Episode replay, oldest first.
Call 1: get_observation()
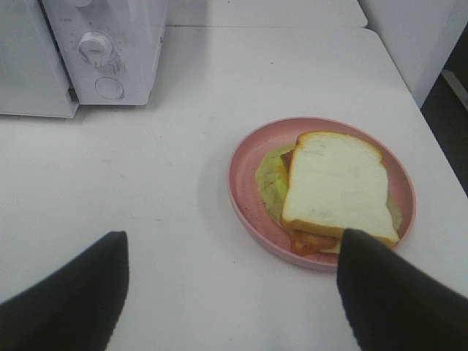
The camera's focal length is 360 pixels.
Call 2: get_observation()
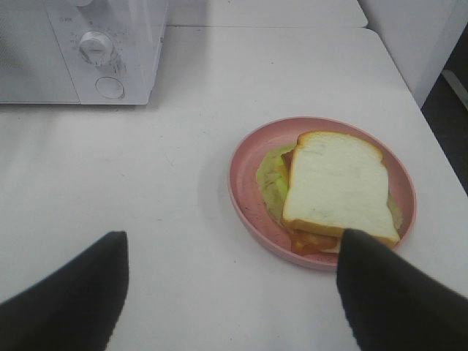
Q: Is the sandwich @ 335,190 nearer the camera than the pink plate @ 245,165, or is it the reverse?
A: sandwich
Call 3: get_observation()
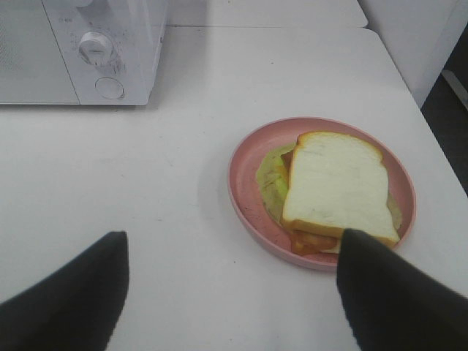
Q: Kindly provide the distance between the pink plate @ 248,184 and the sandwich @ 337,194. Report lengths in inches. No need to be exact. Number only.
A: 4
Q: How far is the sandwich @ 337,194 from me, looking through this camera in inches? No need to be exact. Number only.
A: 15
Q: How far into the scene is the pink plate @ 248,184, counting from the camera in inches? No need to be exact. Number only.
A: 17
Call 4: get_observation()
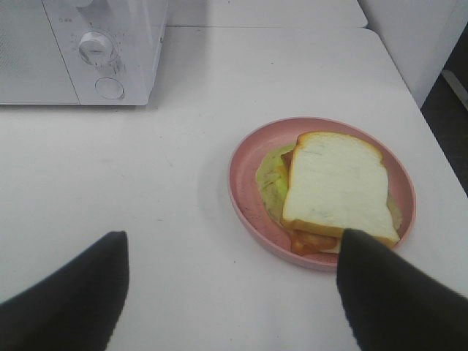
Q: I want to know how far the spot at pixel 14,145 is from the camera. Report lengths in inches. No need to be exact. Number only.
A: 19
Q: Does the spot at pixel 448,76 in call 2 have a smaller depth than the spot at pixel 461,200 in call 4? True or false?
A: False
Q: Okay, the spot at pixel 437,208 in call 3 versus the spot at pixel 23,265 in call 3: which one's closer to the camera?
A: spot at pixel 23,265 in call 3
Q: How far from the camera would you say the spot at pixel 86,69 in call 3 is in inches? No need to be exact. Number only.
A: 18
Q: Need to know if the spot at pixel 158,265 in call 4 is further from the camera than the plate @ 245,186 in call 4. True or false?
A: False
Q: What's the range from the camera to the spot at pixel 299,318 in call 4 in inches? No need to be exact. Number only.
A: 14
